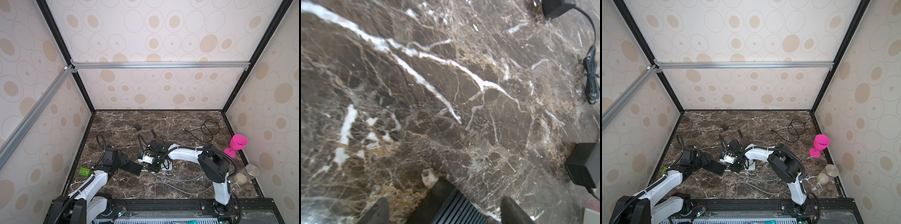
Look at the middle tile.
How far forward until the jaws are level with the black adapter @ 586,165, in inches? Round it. I'd say 3 in.
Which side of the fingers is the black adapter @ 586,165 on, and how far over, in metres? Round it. Something like 0.18 m right.
